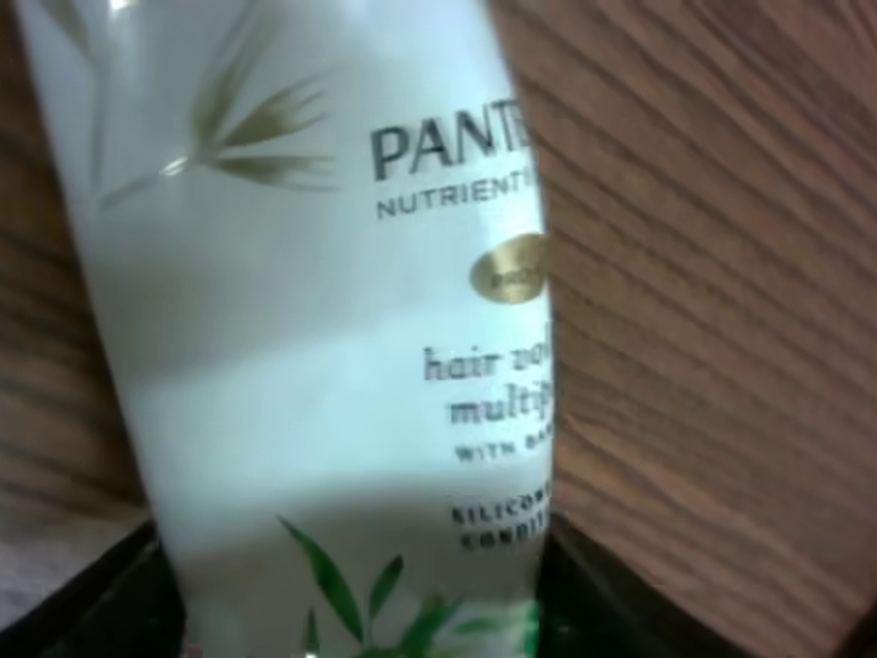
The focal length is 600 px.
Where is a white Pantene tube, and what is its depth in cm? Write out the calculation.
Position in the image: (309, 313)
Edge pixels: (99, 329), (552, 329)
Apparent span = 552 - 99 = 453 px
Real span: about 5.8 cm
Distance from the camera = focal length * real span / apparent span = 600 * 5.8 / 453 = 7.7 cm
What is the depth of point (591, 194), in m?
0.132
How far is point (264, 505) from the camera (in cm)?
7.5
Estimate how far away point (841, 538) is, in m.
0.211
